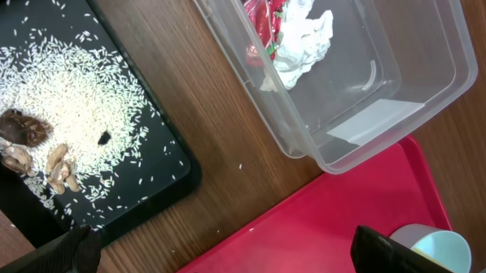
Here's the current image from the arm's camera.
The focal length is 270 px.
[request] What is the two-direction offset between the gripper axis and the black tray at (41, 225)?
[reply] Left: 0.207 m, down: 0.137 m.
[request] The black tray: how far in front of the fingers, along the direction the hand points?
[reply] About 0.154 m.
